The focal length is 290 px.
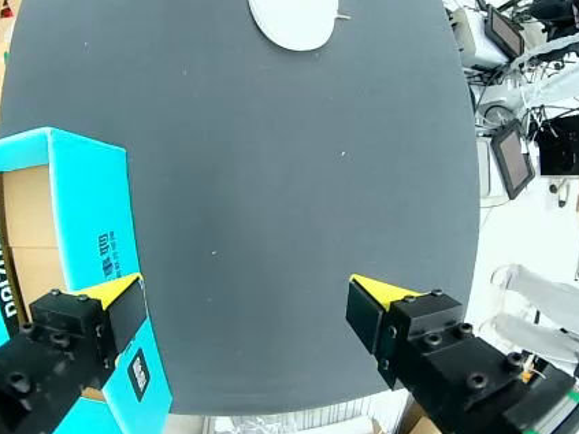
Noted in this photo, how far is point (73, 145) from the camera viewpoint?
0.552 ft

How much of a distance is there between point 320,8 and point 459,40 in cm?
104.3

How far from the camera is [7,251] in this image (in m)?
0.252

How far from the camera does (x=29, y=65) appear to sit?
232mm

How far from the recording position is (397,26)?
0.313 metres

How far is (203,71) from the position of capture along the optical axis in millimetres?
281

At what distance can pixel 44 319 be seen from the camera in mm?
61

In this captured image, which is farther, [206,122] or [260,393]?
[260,393]

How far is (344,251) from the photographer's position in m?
0.337

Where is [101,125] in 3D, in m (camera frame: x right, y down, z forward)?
(-0.214, -0.101, 0.269)

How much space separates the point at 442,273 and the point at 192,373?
36.6 centimetres

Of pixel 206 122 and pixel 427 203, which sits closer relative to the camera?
pixel 206 122

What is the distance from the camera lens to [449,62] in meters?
0.334

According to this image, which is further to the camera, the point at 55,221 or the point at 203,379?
the point at 203,379

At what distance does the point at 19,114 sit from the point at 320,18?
16.02 inches

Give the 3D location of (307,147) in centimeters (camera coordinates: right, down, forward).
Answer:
(2.0, -7.6, 31.3)

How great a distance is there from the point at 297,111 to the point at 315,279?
0.636 feet

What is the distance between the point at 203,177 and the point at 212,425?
376 mm

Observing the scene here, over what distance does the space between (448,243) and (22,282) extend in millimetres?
597

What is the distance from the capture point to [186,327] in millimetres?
319

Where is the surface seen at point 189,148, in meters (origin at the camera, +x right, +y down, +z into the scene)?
(-0.107, -0.073, 0.291)
